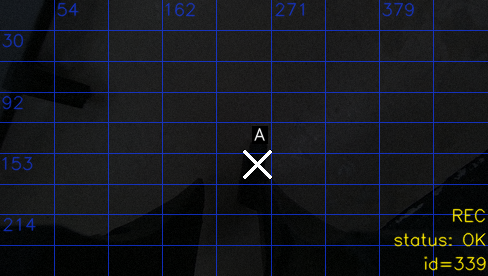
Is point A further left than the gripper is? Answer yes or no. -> No
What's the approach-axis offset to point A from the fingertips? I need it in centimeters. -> Around 1.0 centimeters
